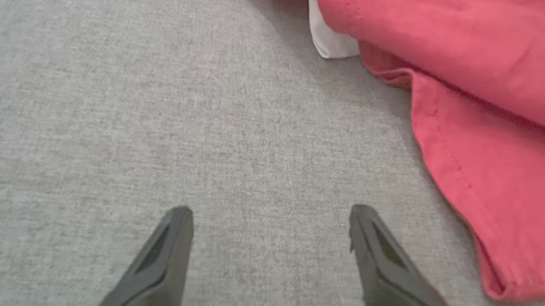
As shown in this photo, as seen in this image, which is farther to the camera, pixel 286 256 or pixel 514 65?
pixel 514 65

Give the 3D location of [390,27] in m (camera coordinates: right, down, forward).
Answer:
(0.050, -0.053, 0.174)

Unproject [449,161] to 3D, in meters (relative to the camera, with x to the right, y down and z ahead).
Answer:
(0.071, 0.004, 0.161)

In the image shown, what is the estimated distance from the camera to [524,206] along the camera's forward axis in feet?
0.50

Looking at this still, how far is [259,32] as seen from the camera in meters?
0.20

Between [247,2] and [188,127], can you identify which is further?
[247,2]

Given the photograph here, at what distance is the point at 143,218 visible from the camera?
0.12m

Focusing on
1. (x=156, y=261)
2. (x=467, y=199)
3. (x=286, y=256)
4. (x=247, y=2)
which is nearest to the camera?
(x=156, y=261)

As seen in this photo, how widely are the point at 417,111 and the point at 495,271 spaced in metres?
0.07

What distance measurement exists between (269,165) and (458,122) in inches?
3.64

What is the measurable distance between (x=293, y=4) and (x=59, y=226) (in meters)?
0.18

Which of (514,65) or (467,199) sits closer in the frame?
(467,199)

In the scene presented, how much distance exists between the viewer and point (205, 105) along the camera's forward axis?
157mm

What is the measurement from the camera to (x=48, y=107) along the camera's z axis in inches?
5.47

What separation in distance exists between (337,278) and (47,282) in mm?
81

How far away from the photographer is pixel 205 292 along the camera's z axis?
10.7 cm

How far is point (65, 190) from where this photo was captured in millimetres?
118

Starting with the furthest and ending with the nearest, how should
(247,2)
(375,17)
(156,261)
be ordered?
(247,2)
(375,17)
(156,261)

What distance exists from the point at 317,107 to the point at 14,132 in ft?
0.37

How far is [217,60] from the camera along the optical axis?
179 millimetres

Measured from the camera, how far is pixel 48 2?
0.19 m

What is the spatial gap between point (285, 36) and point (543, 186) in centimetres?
13.7

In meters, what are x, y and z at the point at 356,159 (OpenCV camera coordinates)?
(0.033, 0.003, 0.154)
